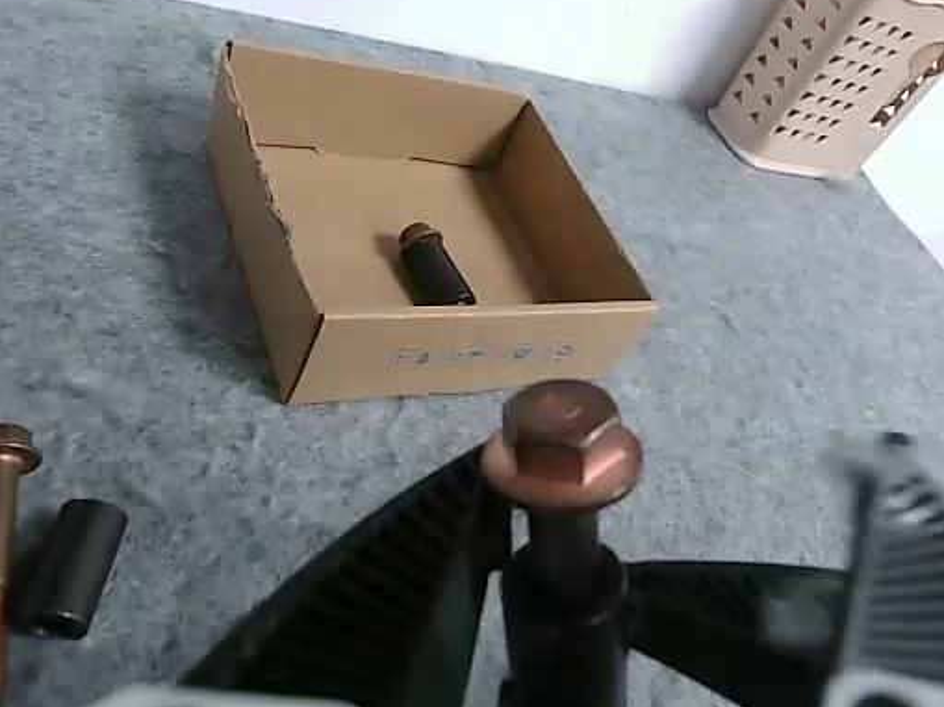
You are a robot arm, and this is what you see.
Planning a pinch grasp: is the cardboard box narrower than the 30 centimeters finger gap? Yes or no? Yes.
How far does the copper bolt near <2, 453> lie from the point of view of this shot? I'd estimate 23.1 centimeters.
